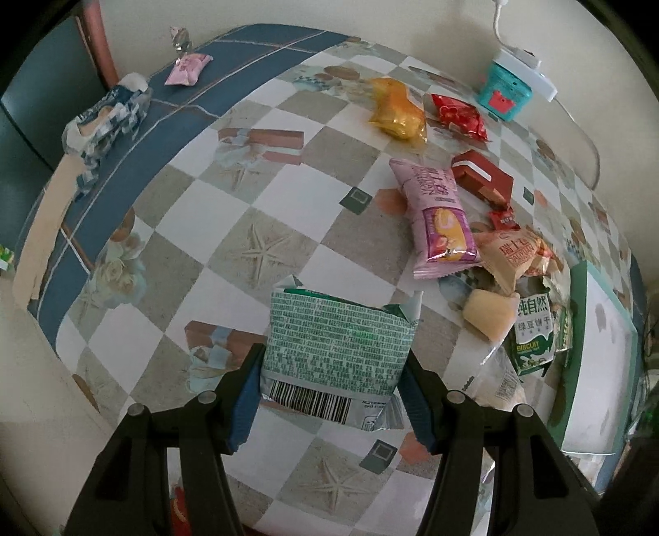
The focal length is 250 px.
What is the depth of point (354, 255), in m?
0.187
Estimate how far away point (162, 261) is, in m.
0.170
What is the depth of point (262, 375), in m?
0.098
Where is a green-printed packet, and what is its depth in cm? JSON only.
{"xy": [336, 351], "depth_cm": 9.5}
